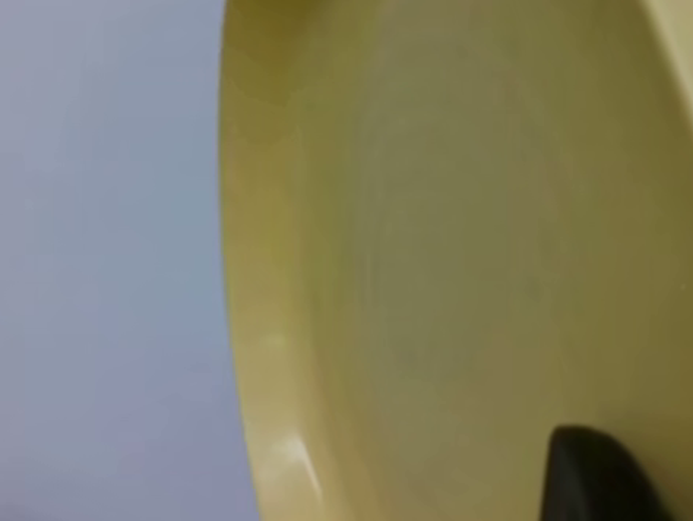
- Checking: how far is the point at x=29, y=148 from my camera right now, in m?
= 0.495
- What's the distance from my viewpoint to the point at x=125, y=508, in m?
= 0.538
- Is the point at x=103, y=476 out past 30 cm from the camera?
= Yes
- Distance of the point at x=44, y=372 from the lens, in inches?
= 20.6
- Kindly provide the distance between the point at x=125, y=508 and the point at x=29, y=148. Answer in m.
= 0.223
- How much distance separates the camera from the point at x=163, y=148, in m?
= 0.473
